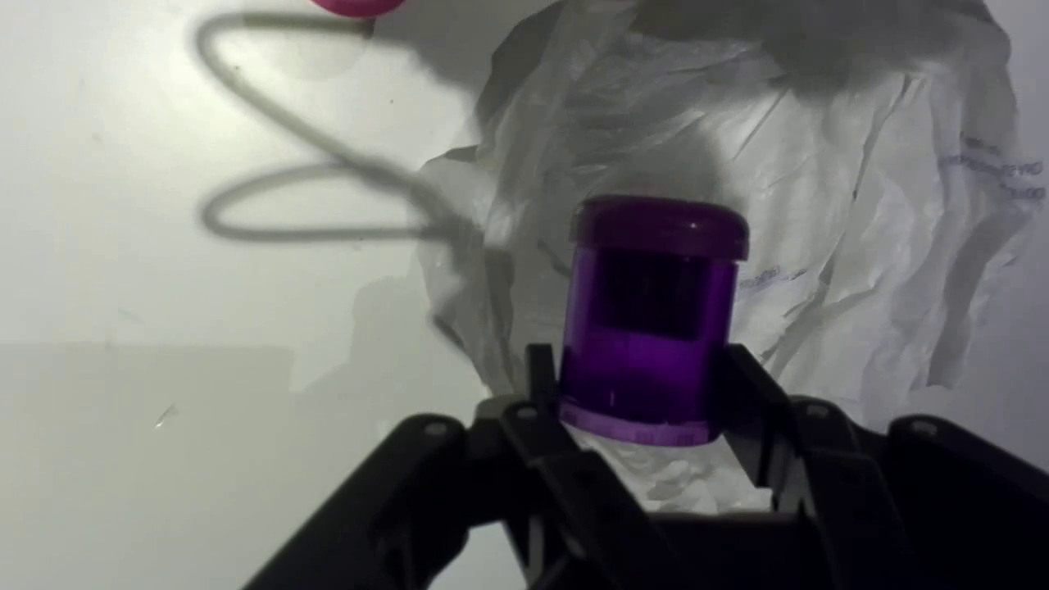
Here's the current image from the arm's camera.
### From this photo, how wide is the purple bottle located at (660, 248) in m?
approx. 0.041 m

### From this photo, how wide is the lid located at (620, 222) in m?
approx. 0.013 m

### Tell me the distance from the viewpoint to the lid located at (620, 222). (Unit: m)
approx. 0.144 m

